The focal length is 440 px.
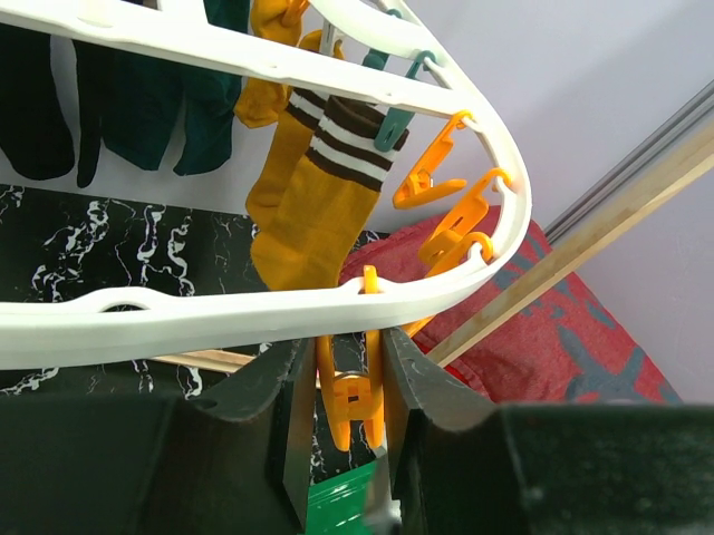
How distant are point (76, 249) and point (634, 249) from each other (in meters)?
0.934

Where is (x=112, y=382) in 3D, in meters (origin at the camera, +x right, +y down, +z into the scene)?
(-0.277, 0.125, 0.484)

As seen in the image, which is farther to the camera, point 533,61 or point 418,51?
point 533,61

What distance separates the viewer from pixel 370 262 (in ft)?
2.163

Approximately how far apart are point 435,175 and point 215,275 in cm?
40.1

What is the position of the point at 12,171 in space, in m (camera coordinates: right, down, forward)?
(-0.451, -0.131, 0.561)

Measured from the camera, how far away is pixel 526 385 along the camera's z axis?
0.616 m

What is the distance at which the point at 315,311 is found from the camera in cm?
11.2

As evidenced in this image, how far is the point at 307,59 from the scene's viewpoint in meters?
0.197

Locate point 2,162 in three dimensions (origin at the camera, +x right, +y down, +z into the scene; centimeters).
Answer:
(-45.4, -14.0, 54.9)

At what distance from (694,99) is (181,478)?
0.969 m

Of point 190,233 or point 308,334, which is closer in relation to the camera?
point 308,334

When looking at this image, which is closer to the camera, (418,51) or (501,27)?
(418,51)

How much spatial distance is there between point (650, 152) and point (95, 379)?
37.69 inches

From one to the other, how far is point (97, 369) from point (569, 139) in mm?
793

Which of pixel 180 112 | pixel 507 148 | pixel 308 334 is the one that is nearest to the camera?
pixel 308 334

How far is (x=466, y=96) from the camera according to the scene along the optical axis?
253mm

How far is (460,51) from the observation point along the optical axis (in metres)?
0.569

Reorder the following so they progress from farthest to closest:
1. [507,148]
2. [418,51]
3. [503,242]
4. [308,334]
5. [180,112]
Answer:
[180,112] > [418,51] > [507,148] > [503,242] > [308,334]

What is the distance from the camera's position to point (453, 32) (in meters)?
0.546

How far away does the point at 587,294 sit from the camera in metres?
0.722

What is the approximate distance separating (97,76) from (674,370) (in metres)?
0.955

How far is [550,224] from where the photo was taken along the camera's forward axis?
3.185 feet
